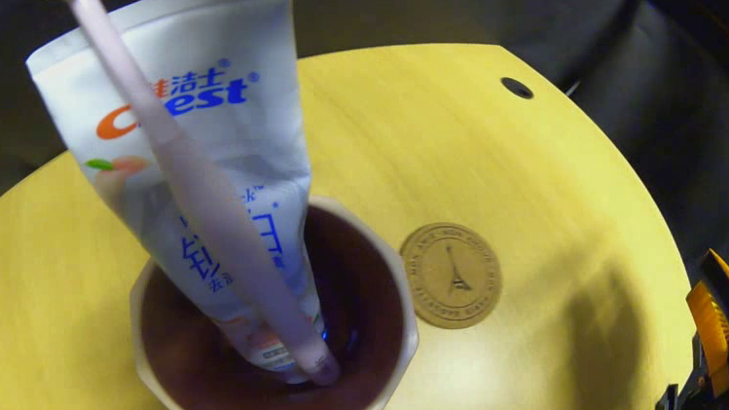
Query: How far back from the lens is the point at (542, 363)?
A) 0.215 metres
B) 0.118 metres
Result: A
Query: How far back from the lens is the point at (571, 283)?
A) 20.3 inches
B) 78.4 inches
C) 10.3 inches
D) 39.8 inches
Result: C
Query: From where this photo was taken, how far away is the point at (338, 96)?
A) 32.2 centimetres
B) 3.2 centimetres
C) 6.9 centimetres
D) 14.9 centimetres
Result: A
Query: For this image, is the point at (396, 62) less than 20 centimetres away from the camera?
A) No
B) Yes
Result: A
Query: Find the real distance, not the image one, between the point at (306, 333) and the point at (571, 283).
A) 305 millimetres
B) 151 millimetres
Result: A
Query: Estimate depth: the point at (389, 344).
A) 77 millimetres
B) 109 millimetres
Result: A
